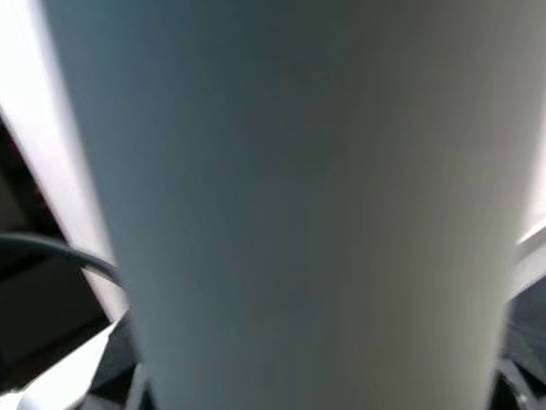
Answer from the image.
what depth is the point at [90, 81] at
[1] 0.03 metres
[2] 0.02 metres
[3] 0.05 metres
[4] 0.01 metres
[3]
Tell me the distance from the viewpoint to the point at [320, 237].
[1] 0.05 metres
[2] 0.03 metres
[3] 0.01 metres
[1]
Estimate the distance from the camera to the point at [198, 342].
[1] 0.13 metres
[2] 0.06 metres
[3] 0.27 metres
[2]
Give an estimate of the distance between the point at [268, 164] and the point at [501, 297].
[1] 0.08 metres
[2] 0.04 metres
[2]
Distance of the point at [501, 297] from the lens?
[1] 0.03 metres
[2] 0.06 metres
[2]
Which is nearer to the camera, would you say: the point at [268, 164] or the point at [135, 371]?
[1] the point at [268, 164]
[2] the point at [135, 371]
[1]
